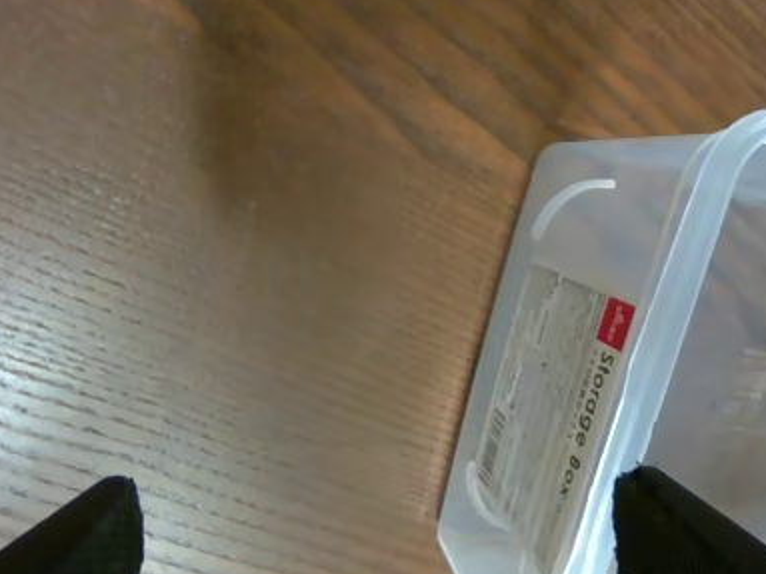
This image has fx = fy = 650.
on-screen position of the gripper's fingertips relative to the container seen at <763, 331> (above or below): below
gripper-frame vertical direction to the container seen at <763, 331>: down
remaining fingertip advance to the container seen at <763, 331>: 7.2 in
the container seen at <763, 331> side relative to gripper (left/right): right
